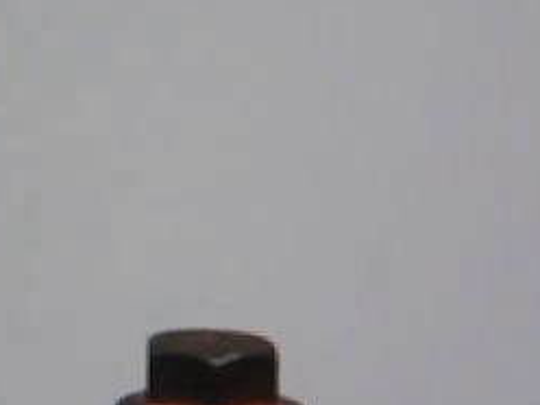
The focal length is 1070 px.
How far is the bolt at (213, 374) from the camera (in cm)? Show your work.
Actual size: about 1.4 cm
Edge pixels: (149, 374), (277, 374)
Size in the image = 277 - 149 = 128 px
Depth = focal length * actual size / size in the image = 1070 * 1.4 / 128 = 11.7 cm
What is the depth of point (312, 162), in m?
0.626
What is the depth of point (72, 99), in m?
0.658
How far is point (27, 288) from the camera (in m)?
0.679
